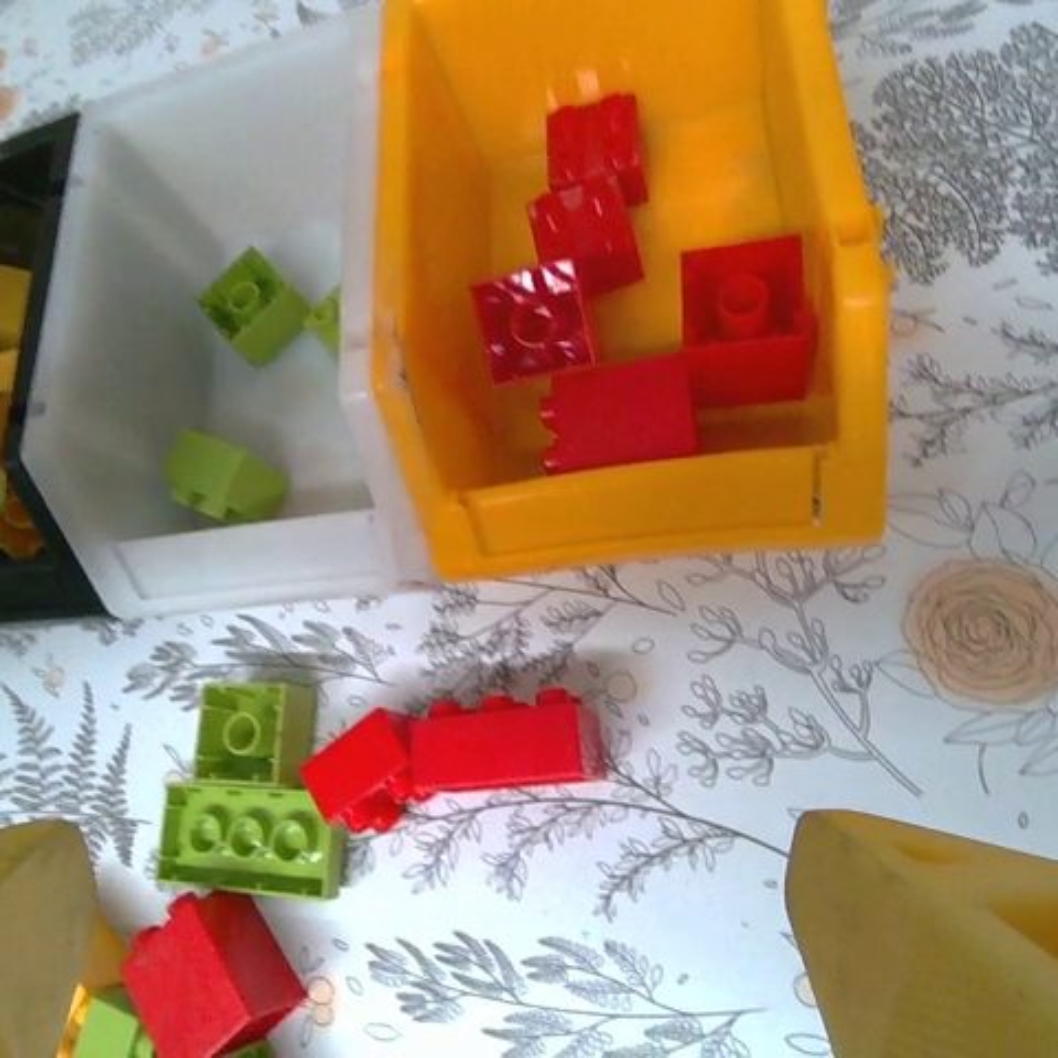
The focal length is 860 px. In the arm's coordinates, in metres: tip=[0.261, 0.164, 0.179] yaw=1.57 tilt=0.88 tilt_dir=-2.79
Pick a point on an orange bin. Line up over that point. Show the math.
Orange bin: at (735, 78)
Spot straight below the gripper: (671, 854)
Offset right in the image: about 0.053 m
Offset up in the image: about 0.240 m
Image right, in the arm's axes = (cos(yaw), sin(yaw)) = (cos(1.57), sin(1.57)) = (0.001, 1.000)
Image up, in the arm's axes = (-sin(yaw), cos(yaw)) = (-1.000, 0.001)
Move = offset right * image right + offset up * image up = 0.053 * (0.001, 1.000) + 0.240 * (-1.000, 0.001) = (-0.240, 0.053) m
Goal = tip + move = (0.261, 0.164) + (-0.240, 0.053) = (0.021, 0.217) m
Length of the move = sqrt((-0.240)^2 + 0.053^2) = 0.246 m
Lined up to begin with (within 0.02 m)? 0.246 >= 0.02, so no
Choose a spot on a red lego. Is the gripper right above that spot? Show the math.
Red lego: at (210, 979)
Spot straight below the gripper: (671, 854)
Offset right in the image: about -0.127 m
Offset up in the image: about -0.031 m
Image right, in the arm's axes = (cos(yaw), sin(yaw)) = (cos(1.57), sin(1.57)) = (0.001, 1.000)
Image up, in the arm's axes = (-sin(yaw), cos(yaw)) = (-1.000, 0.001)
Move = offset right * image right + offset up * image up = -0.127 * (0.001, 1.000) + (-0.031) * (-1.000, 0.001) = (0.031, -0.127) m
Goal = tip + move = (0.261, 0.164) + (0.031, -0.127) = (0.292, 0.037) m
Length of the move = sqrt(0.031^2 + (-0.127)^2) = 0.131 m
Lined up (within 0.02 m)? 0.131 >= 0.02, so no
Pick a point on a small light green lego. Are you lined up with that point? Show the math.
Small light green lego: at (254, 307)
Spot straight below the gripper: (671, 854)
Offset right in the image: about -0.126 m
Offset up in the image: about 0.196 m
Image right, in the arm's axes = (cos(yaw), sin(yaw)) = (cos(1.57), sin(1.57)) = (0.001, 1.000)
Image up, in the arm's axes = (-sin(yaw), cos(yaw)) = (-1.000, 0.001)
Move = offset right * image right + offset up * image up = -0.126 * (0.001, 1.000) + 0.196 * (-1.000, 0.001) = (-0.196, -0.126) m
Goal = tip + move = (0.261, 0.164) + (-0.196, -0.126) = (0.065, 0.038) m
Length of the move = sqrt((-0.196)^2 + (-0.126)^2) = 0.233 m
Lined up (within 0.02 m)? 0.233 >= 0.02, so no
